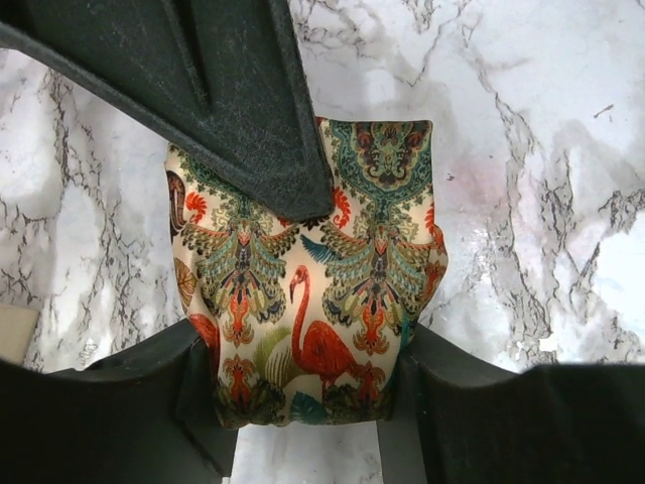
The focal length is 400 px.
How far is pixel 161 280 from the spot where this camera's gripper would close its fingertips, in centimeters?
8.0

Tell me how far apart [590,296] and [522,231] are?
37 millimetres

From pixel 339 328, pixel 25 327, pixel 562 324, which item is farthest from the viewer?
pixel 25 327

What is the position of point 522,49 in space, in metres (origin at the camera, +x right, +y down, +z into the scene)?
(0.097, -0.097, 0.192)

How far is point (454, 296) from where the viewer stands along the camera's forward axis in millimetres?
168

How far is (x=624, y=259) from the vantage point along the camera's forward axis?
16.2 centimetres

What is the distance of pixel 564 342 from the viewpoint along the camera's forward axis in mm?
158

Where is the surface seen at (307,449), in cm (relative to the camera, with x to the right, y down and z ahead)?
(-0.7, 8.2, 15.9)

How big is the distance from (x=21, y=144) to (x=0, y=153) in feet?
0.043

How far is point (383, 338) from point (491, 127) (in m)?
0.137

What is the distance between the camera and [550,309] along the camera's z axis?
162mm

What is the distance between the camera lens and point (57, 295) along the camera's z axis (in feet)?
0.626

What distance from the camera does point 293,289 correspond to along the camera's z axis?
0.092 metres

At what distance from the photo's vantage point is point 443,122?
0.616 feet

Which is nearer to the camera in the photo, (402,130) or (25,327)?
(402,130)

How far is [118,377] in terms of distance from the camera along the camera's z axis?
3.3cm

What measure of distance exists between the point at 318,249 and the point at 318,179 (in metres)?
0.016

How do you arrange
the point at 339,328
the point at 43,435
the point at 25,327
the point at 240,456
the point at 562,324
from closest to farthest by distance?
the point at 43,435
the point at 240,456
the point at 339,328
the point at 562,324
the point at 25,327

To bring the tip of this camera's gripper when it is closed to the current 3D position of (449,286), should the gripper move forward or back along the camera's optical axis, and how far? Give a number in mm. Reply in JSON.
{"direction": "forward", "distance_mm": 20}

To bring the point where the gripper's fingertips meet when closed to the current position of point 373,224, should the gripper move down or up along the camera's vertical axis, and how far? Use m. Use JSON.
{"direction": "up", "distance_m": 0.024}

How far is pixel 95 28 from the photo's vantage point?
8.5 centimetres

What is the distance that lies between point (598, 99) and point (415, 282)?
157 millimetres

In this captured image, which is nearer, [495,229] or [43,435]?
[43,435]

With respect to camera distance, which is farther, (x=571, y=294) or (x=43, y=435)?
(x=571, y=294)

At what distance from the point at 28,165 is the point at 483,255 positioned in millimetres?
238

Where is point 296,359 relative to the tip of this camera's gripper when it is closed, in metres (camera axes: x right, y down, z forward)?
(0.000, 0.007, -0.059)

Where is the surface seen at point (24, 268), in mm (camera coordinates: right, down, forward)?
(-152, 11, 197)
